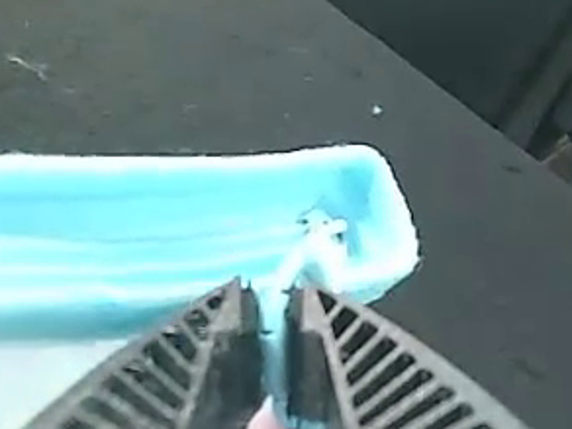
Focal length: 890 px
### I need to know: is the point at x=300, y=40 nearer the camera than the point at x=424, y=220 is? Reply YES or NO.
NO.

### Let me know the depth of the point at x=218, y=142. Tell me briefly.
Around 16.8 in.

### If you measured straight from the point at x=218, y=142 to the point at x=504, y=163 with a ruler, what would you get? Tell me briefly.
Close to 6.0 in.

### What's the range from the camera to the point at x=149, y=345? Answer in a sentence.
It's 4.5 in away.

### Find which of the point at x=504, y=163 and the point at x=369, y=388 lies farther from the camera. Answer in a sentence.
The point at x=504, y=163 is more distant.

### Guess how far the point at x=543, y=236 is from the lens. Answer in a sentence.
Its depth is about 17.1 in.

